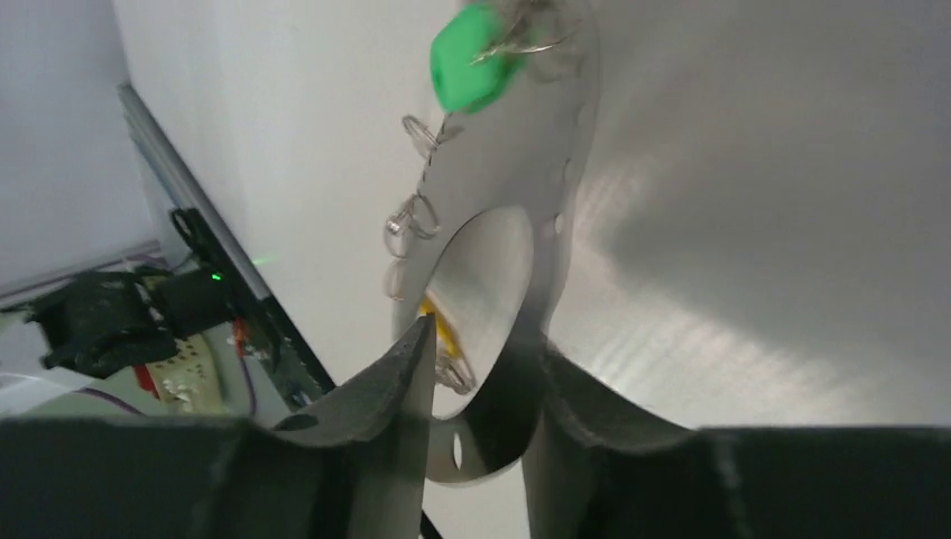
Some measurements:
The fingertips would draw level with the green-tagged key at 470,81 after a forward move of 3.5 centimetres.
